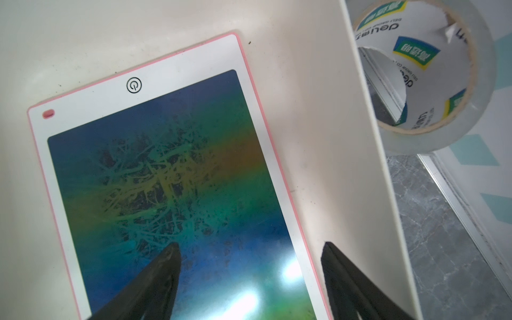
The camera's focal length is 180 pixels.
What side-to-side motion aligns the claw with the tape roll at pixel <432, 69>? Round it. right by 13 centimeters
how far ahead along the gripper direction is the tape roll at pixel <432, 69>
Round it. 8 centimeters
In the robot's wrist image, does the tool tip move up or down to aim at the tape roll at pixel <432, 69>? up
